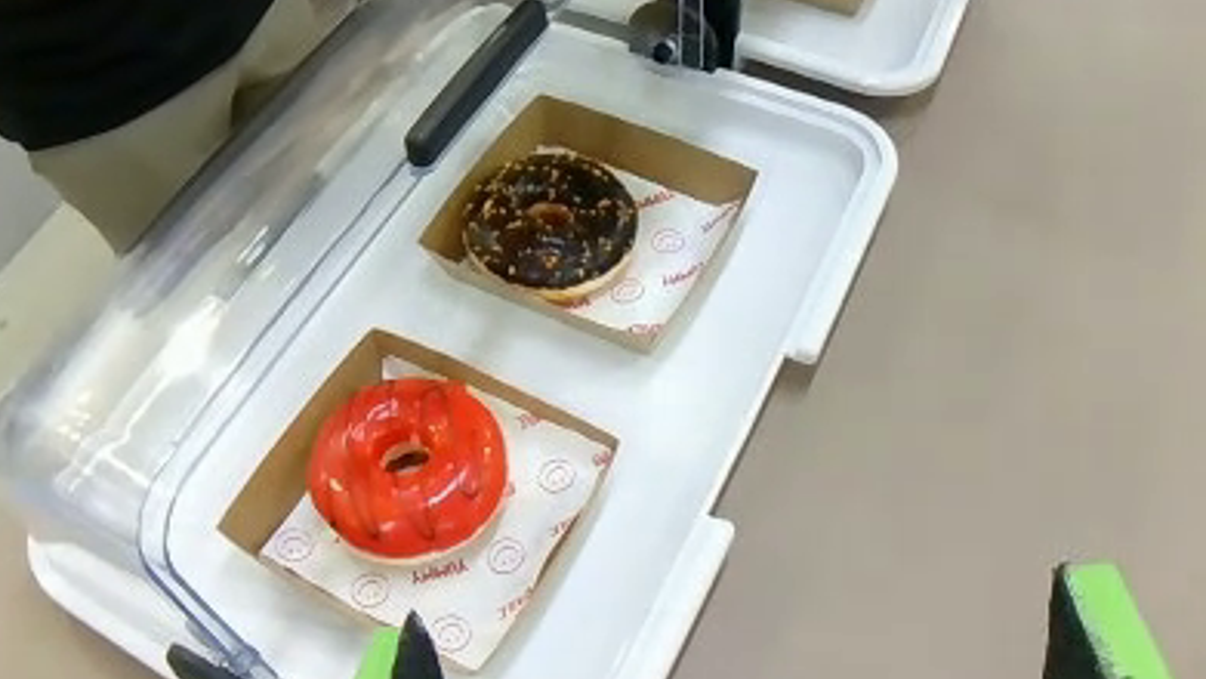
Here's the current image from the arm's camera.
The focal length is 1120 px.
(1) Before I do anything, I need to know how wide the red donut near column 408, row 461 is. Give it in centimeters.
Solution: 8.9 cm
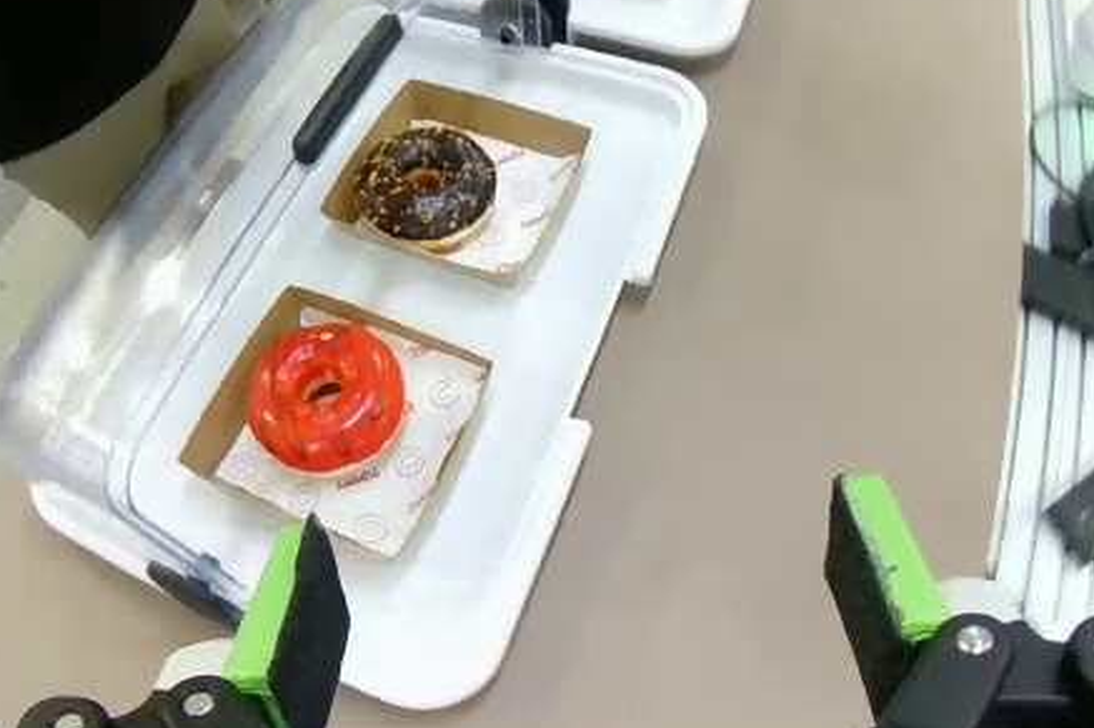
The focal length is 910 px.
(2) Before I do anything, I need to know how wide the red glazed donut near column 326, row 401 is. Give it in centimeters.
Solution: 8.8 cm
